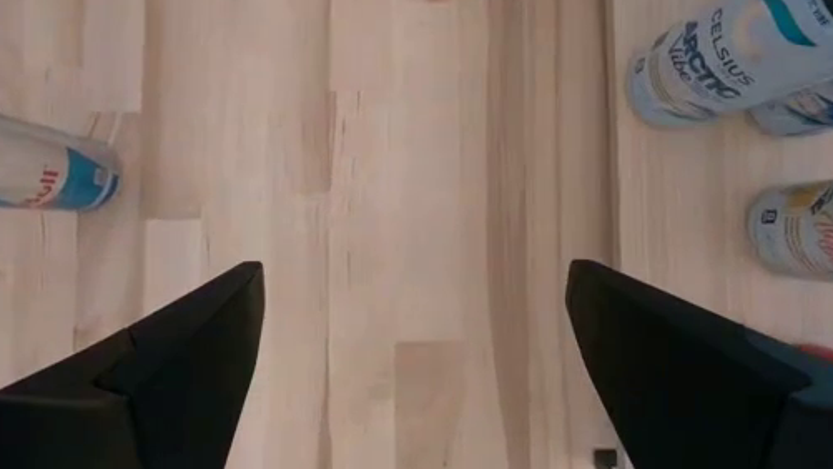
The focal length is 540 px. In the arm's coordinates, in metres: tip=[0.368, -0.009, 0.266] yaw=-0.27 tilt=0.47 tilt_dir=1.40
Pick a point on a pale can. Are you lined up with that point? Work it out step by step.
Pale can: pixel (828, 227)
Going straight down, the gripper lands at: (407, 258)
Offset right in the image ≈ 0.209 m
Offset up in the image ≈ 0.017 m
Image right, in the arm's axes = (cos(yaw), sin(yaw)) = (cos(-0.27), sin(-0.27)) = (0.964, -0.267)
Image up, in the arm's axes = (-sin(yaw), cos(yaw)) = (0.267, 0.964)
Move = offset right × image right + offset up × image up = 0.209 × (0.964, -0.267) + 0.017 × (0.267, 0.964) = (0.206, -0.039) m
Goal = tip + move = (0.368, -0.009) + (0.206, -0.039) = (0.574, -0.048) m
Distance to move = √(0.206² + (-0.039)²) = 0.210 m
Lined up (within 0.02 m)? 0.210 ≥ 0.02, so no
